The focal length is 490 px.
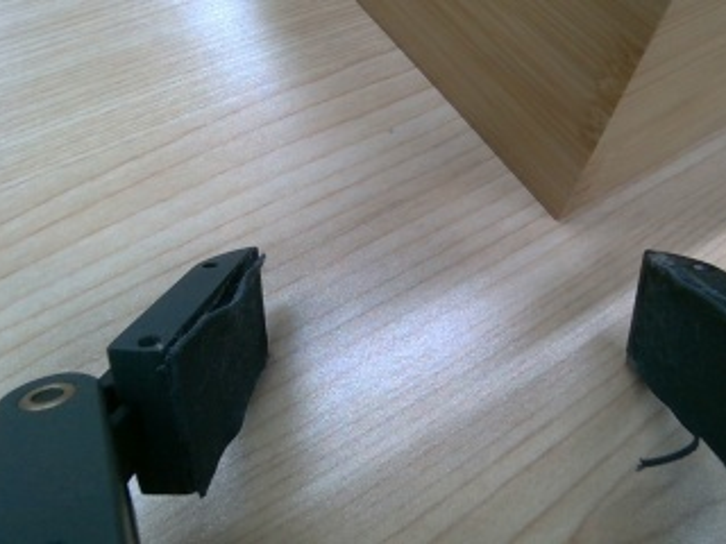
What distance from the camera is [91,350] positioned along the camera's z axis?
0.11m

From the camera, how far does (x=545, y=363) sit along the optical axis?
0.10m

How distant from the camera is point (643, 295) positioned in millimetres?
83

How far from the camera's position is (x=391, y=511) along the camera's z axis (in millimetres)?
92

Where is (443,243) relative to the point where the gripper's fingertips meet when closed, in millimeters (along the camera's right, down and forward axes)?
(1, -14, 3)

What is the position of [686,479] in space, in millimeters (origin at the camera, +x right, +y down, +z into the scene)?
(62, 40, 89)

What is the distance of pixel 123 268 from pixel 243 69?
0.07 metres

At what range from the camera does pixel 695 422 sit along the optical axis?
0.234ft

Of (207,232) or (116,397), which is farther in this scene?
(207,232)

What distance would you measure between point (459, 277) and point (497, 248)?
0.01 meters

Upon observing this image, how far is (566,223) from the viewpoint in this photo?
11.6cm

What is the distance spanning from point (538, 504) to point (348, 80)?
0.12 m

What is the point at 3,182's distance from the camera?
0.13 meters

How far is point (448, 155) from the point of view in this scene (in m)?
0.13

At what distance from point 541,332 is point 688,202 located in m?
0.05

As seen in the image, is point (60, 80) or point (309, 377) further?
point (60, 80)

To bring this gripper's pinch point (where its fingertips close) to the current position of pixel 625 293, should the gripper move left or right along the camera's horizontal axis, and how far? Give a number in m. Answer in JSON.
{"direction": "right", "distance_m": 0.041}

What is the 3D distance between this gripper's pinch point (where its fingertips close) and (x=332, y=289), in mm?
25

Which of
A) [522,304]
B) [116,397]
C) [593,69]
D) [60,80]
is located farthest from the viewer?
[60,80]

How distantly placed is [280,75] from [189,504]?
0.367 feet

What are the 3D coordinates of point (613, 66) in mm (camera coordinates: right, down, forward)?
(44, -36, 83)

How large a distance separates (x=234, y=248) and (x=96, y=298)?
33mm

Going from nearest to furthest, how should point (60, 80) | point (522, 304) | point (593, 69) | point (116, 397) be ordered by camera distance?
point (116, 397) → point (593, 69) → point (522, 304) → point (60, 80)

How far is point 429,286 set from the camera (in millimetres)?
111

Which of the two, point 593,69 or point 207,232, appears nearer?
point 593,69

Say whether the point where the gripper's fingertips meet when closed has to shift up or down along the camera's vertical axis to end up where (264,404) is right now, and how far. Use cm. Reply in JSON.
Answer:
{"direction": "down", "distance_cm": 2.0}

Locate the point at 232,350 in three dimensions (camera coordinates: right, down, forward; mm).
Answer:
(-20, 12, 77)
